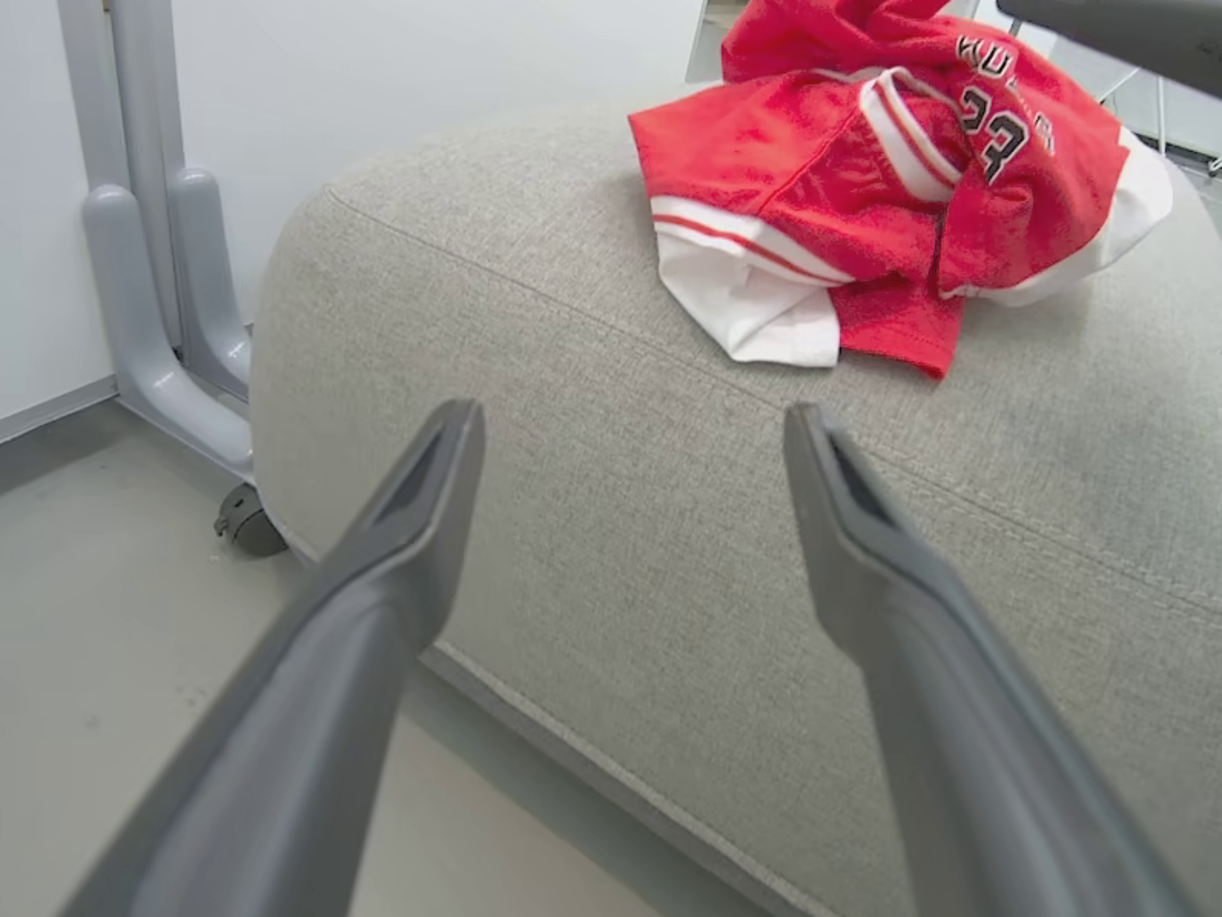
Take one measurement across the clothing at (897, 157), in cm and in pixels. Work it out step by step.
Actual size ≈ 16.4 cm
Edge pixels: (701, 321), (1028, 49)
Apparent size = sqrt((1028 - 701)^2 + (321 - 49)^2) = 425 px
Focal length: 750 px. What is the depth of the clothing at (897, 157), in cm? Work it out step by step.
Distance from the camera = focal length * actual size / apparent size = 750 * 16.4 / 425 = 28.9 cm
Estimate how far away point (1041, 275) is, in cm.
30.1
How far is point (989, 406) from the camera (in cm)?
28.9
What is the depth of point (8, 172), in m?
0.481
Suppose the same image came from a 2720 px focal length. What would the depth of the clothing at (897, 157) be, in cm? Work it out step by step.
Distance from the camera = focal length * actual size / apparent size = 2720 * 16.4 / 425 = 105.0 cm
